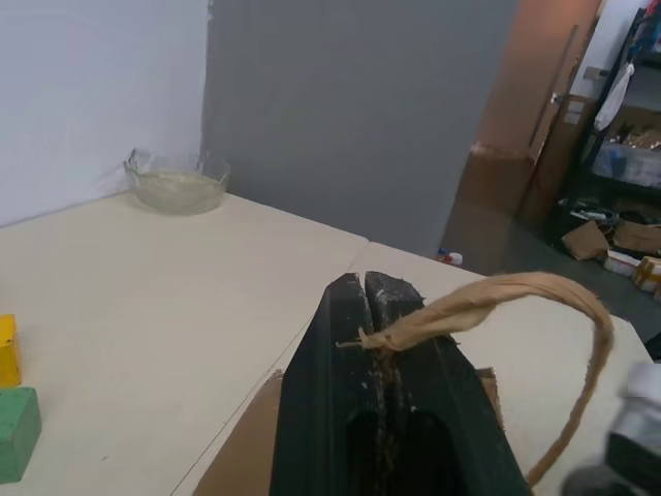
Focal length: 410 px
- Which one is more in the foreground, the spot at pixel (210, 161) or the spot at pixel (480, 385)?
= spot at pixel (480, 385)
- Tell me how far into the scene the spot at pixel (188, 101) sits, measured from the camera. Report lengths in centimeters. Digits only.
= 78.2
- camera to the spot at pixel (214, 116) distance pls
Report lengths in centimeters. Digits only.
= 82.0
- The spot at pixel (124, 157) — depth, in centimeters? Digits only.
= 68.6
